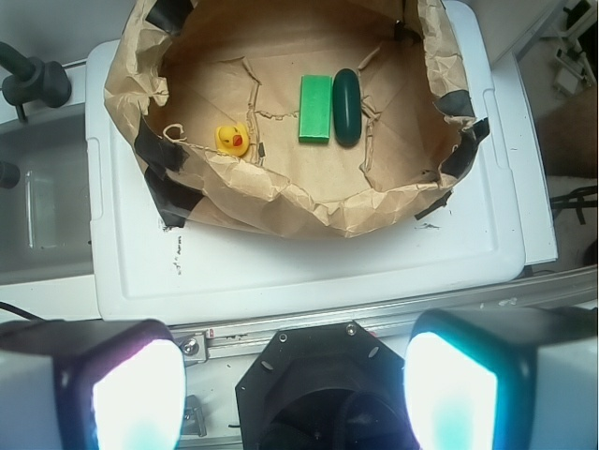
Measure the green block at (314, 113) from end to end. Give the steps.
Physical size ≈ 6.3 cm
Opposite edges: (313, 141), (317, 76)
Size in pixels = √((317 − 313)² + (141 − 76)²) = 65 px
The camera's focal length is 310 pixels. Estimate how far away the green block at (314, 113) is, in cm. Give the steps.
Depth = focal length × physical size ÷ size in pixels = 310 × 6.3 ÷ 65 = 30.0 cm
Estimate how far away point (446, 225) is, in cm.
28.9
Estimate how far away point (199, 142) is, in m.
0.296
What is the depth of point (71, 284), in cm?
30.5
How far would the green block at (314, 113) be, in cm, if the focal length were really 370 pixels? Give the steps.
Depth = focal length × physical size ÷ size in pixels = 370 × 6.3 ÷ 65 = 35.9 cm
